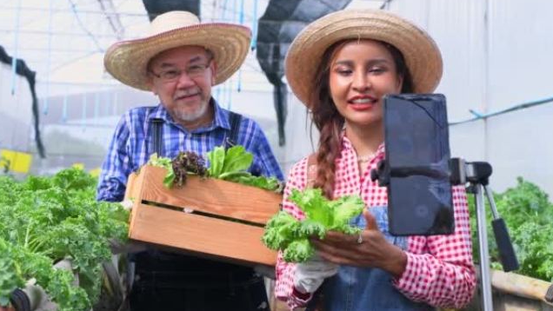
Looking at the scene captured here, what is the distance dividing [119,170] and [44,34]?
54.6 feet

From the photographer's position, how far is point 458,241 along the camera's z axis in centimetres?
181

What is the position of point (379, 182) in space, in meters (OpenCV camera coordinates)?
(0.19, 0.05, 1.36)

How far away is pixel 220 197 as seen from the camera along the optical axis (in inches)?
98.1

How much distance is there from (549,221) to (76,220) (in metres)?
3.10

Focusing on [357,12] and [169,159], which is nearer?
[357,12]

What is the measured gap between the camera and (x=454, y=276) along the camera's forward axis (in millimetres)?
1772

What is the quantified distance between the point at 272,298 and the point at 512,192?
2.42m

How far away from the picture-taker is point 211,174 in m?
2.55

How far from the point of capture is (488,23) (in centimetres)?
781

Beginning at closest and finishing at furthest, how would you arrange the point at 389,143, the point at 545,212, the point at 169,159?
the point at 389,143 → the point at 169,159 → the point at 545,212

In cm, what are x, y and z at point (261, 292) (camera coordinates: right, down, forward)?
(-6, 53, 280)

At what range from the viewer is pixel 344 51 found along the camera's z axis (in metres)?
2.05

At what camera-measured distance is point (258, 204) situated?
2.53 m

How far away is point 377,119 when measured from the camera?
1.99 metres

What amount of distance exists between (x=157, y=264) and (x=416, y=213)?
5.10 ft

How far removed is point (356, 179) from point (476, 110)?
253 inches

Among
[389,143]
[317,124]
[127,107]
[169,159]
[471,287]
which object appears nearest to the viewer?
[389,143]

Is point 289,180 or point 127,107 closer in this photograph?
point 289,180

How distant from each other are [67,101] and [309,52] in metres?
20.9

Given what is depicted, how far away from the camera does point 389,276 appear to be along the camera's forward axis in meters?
1.86

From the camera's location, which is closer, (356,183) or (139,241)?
(356,183)

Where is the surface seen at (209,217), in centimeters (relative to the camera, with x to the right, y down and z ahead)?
(-23, 21, 245)
